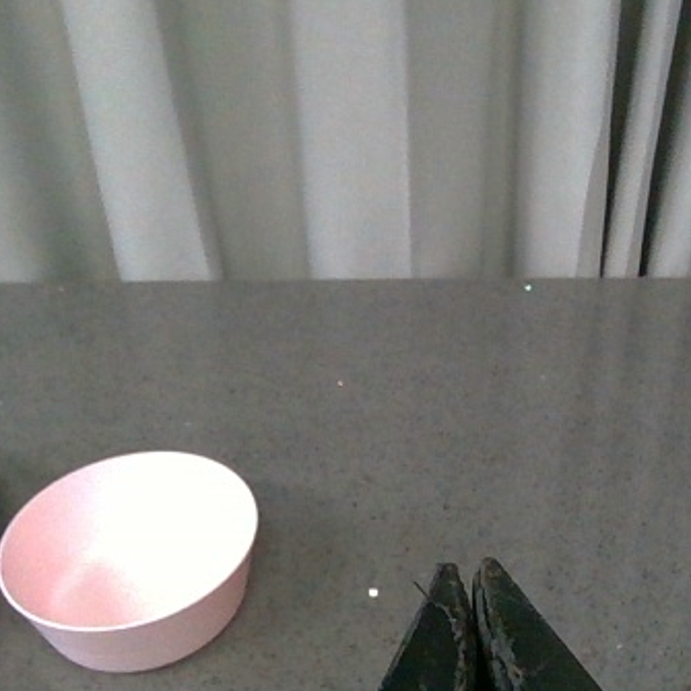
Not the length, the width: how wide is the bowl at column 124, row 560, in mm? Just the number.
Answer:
121
